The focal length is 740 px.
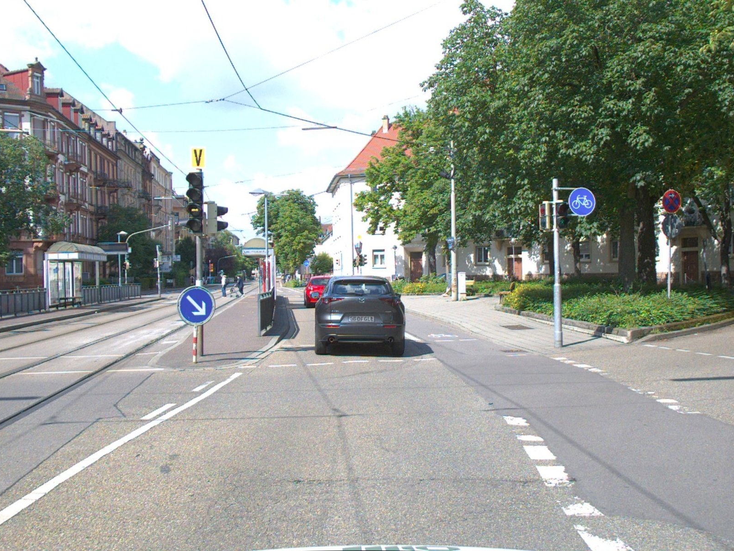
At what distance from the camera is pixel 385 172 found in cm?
6063

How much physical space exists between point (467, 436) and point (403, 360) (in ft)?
21.5

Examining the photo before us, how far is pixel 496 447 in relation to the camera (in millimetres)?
6679

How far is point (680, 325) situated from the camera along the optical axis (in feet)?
60.2

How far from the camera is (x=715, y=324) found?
19.7 m

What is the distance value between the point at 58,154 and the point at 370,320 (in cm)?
5879

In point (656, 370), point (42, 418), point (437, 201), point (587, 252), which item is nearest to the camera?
point (42, 418)

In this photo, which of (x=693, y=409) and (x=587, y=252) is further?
(x=587, y=252)

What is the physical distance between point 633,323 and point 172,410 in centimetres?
1231

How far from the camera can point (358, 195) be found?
62921mm

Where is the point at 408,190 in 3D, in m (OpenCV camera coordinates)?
(3.31, -6.36, 58.35)

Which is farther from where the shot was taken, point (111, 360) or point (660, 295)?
point (660, 295)

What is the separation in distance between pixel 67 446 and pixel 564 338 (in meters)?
13.3

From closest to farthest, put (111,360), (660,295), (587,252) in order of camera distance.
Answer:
(111,360) < (660,295) < (587,252)

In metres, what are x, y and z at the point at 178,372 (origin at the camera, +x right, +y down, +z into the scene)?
(-3.15, 1.55, 12.37)

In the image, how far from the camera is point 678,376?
1078 cm

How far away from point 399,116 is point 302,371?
5239 cm

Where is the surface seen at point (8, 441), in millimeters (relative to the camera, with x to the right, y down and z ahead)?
(-3389, 1489, 6986)

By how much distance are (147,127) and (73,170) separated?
62369mm

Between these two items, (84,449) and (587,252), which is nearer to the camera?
(84,449)

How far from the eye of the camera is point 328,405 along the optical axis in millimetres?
8795

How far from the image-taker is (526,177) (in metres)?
22.4

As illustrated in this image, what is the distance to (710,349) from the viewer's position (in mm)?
14158
